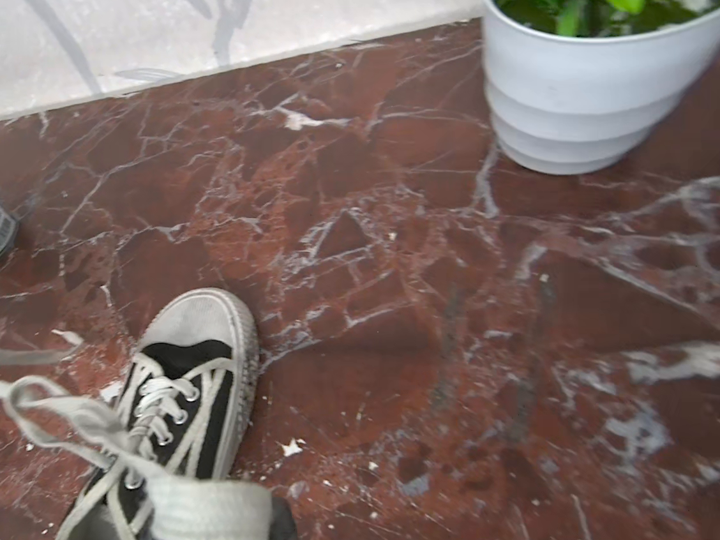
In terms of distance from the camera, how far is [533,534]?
0.823ft

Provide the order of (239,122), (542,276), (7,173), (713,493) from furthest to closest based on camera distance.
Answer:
(7,173), (239,122), (542,276), (713,493)

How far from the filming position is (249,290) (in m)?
0.343

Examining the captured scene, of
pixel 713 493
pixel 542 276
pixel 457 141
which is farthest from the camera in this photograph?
pixel 457 141

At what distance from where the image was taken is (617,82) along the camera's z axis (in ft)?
0.889

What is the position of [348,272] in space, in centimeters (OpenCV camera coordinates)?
(-1.2, 0.2, 34.0)

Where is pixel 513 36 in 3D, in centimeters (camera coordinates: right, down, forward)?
(8.1, -12.3, 27.1)

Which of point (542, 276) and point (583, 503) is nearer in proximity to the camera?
point (583, 503)

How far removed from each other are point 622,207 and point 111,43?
22.53 inches

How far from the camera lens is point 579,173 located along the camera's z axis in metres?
0.356

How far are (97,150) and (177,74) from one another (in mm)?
153

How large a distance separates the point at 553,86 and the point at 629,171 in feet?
0.353

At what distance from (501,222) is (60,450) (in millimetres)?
371

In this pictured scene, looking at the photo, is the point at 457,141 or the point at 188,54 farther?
the point at 188,54

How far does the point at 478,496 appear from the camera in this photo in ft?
0.856

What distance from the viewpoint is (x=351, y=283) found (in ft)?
1.101

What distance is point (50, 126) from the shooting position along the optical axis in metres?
0.511

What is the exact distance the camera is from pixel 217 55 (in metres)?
0.527

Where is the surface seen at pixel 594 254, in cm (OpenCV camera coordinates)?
(14.5, -0.9, 32.6)

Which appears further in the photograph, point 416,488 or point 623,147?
point 623,147

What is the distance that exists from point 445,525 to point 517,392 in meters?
0.084

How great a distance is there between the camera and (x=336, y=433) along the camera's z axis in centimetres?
28.3

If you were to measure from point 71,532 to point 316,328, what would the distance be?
0.624 ft
